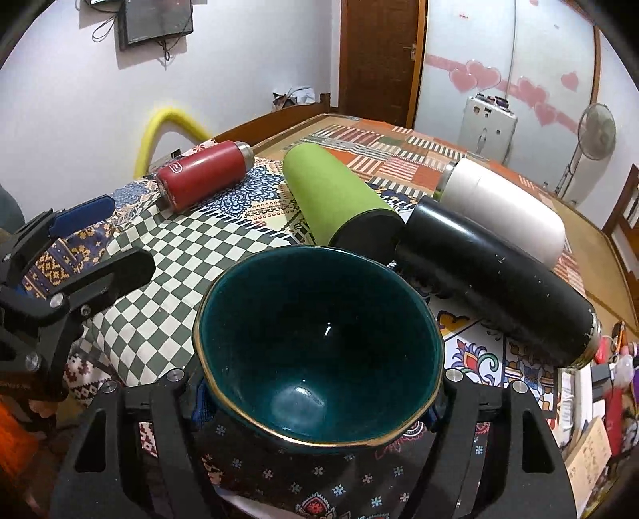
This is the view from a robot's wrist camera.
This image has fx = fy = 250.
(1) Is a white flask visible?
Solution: yes
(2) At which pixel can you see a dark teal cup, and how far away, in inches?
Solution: (319,343), 4.8 inches
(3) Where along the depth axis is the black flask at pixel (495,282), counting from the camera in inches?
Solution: It's 5.2 inches away.
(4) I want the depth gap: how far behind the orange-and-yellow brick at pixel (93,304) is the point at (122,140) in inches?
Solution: There isn't an orange-and-yellow brick in this view.
